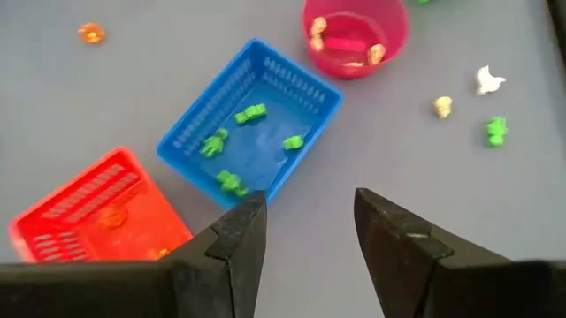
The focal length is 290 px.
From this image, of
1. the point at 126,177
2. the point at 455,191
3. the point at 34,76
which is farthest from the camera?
the point at 34,76

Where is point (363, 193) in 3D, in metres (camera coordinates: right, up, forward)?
(0.029, -0.012, 0.100)

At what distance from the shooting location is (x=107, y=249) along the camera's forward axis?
0.289 metres

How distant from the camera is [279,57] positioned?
0.944 ft

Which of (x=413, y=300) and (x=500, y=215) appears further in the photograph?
(x=500, y=215)

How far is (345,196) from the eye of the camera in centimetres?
31.0

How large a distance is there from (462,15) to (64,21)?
1.679ft

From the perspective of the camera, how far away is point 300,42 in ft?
1.171

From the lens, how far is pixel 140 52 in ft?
1.144

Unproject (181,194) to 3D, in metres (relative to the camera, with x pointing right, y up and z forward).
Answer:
(-0.105, -0.038, 0.306)

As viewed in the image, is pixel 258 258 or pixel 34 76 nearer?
pixel 258 258

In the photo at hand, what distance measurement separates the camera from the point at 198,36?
0.356 metres

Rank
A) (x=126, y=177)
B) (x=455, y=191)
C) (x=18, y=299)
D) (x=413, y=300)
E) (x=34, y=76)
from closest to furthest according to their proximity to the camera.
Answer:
(x=18, y=299) → (x=413, y=300) → (x=126, y=177) → (x=455, y=191) → (x=34, y=76)

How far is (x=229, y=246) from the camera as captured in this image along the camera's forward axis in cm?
6.5

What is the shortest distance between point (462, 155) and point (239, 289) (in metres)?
0.337

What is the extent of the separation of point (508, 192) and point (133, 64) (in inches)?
17.92

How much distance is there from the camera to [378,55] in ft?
1.107

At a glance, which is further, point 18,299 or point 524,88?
point 524,88

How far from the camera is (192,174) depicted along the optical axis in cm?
26.1

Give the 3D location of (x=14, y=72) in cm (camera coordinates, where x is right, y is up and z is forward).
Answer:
(-31.5, 10.2, 33.8)

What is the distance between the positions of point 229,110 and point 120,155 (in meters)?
0.119

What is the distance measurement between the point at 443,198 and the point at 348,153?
4.45 inches

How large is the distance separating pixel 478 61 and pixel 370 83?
14.3 centimetres
